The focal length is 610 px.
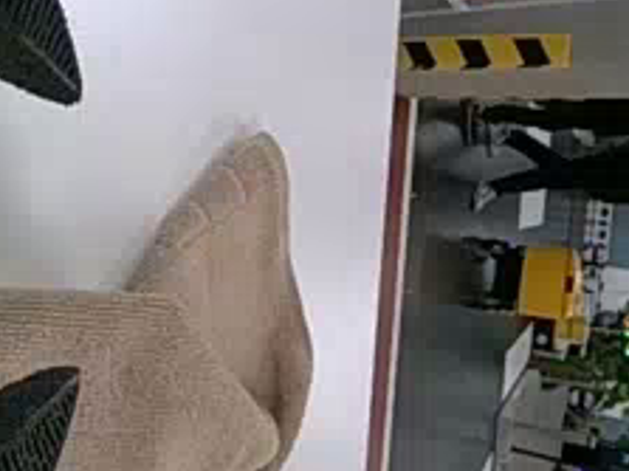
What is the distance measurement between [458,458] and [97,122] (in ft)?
16.915

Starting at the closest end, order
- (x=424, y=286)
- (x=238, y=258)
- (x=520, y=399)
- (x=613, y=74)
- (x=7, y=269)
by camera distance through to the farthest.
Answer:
(x=7, y=269)
(x=238, y=258)
(x=613, y=74)
(x=424, y=286)
(x=520, y=399)

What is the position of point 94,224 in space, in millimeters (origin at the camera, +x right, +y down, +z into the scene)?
(-100, -5, 277)

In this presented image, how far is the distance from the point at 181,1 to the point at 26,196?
0.135 meters

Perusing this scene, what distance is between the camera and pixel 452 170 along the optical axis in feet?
12.784

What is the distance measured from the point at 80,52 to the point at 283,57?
0.560 ft

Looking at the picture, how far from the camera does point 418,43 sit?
2.119 meters

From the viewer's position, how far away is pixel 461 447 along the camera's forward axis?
4956 millimetres

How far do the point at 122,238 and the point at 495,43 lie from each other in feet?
6.406

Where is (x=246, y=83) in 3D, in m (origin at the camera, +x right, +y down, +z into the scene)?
(-0.041, -0.093, 0.370)

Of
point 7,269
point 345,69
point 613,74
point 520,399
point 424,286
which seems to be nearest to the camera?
point 7,269

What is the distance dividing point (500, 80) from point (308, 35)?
2.089m

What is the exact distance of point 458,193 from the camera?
4.097m

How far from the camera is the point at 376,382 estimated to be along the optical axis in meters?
2.993

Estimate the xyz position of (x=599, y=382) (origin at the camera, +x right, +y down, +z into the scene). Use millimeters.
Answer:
(3774, 1945, 8070)

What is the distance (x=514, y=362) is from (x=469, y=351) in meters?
2.556

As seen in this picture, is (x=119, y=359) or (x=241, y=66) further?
(x=241, y=66)

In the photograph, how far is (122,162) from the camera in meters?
0.288

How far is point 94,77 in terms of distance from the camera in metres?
0.268

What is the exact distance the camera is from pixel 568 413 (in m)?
9.067

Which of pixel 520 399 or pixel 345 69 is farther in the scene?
pixel 520 399

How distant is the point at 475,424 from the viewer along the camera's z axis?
5.433m

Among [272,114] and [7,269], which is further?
[272,114]
